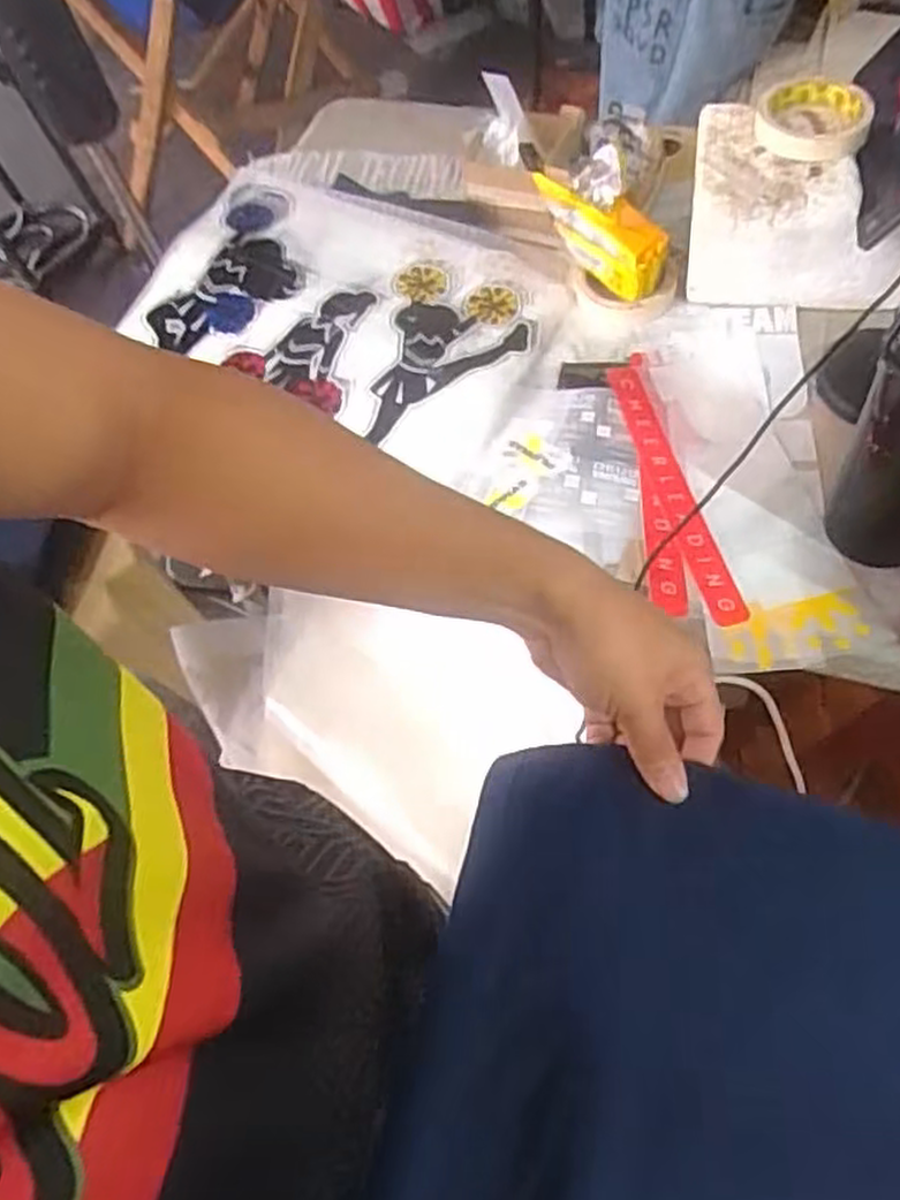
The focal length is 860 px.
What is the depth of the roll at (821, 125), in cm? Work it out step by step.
Edge pixels: (754, 120), (872, 120)
Physical span ≈ 10.0 cm
Apparent span = 872 - 754 = 118 px
Depth = focal length × physical span / apparent span = 860 × 10.0 / 118 = 72.9 cm
